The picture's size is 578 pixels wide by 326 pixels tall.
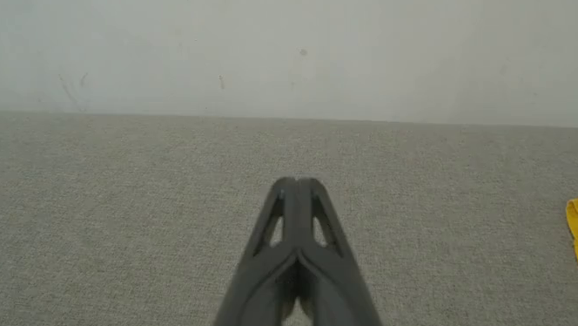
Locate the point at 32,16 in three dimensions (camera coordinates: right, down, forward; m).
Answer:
(-0.385, -0.219, 0.636)

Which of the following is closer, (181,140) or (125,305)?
(125,305)

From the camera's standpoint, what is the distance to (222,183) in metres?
0.37

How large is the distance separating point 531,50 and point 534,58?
1.2 cm

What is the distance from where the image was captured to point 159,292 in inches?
10.92

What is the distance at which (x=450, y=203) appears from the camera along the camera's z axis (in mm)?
337

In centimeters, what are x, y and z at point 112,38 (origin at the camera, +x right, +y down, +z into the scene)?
(-26.2, -18.5, 63.3)

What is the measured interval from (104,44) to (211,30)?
17.3 centimetres

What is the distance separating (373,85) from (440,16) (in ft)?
0.41

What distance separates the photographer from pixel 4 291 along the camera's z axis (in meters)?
0.28

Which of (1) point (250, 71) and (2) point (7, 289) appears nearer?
(2) point (7, 289)

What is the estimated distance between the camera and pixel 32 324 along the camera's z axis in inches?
10.31

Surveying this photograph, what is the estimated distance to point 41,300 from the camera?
27.4 centimetres

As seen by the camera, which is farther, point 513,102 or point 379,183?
point 513,102

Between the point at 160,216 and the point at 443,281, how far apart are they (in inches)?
8.22

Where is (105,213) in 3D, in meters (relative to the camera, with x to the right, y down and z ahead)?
(-0.143, 0.039, 0.343)

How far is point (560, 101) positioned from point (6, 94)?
86.2 centimetres

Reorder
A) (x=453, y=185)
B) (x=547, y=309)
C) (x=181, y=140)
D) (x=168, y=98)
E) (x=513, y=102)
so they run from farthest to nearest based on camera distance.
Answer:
1. (x=168, y=98)
2. (x=513, y=102)
3. (x=181, y=140)
4. (x=453, y=185)
5. (x=547, y=309)

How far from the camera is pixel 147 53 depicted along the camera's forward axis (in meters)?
0.64

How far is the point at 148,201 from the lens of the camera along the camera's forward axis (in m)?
0.35

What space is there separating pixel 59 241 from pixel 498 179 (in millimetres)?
353

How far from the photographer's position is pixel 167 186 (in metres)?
0.37

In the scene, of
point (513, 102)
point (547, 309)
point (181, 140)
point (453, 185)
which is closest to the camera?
point (547, 309)
